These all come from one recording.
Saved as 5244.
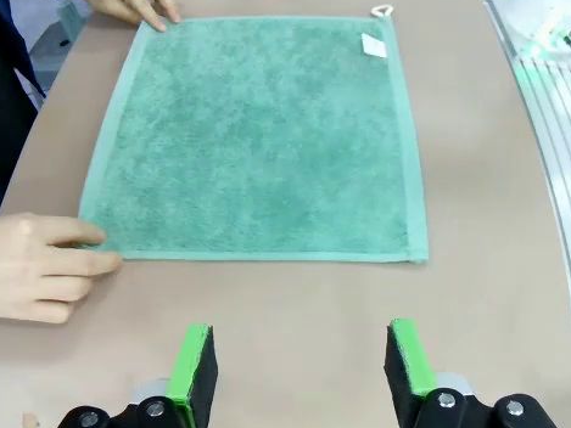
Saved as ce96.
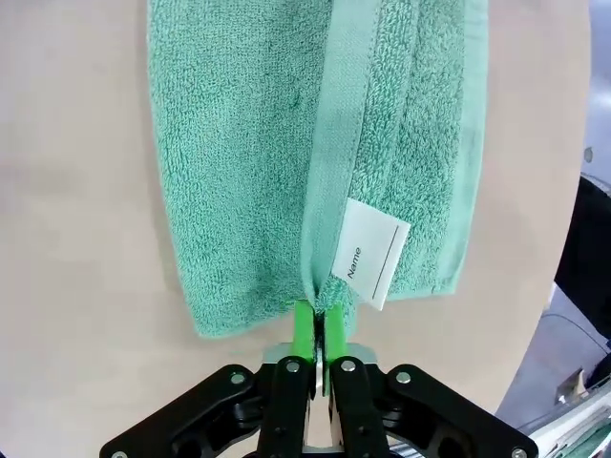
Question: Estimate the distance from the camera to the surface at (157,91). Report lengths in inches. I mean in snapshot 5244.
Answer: 19.3in

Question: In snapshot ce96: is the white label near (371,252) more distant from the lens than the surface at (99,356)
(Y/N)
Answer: N

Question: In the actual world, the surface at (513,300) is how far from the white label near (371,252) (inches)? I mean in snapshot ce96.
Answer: 7.1in

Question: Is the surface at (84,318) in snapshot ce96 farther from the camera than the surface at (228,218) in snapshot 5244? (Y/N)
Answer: N

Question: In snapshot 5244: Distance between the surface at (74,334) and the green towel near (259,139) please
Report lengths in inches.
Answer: 10.4in

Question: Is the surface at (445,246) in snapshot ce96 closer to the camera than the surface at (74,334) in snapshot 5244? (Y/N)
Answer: Y

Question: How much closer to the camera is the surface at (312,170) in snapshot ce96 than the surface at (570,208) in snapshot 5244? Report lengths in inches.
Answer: 16.3in

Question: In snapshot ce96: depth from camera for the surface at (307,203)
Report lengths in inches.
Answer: 5.8in

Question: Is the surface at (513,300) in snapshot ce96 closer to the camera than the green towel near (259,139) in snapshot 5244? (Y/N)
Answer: Y

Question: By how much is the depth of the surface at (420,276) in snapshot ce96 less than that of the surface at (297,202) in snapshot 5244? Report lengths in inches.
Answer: 8.2in

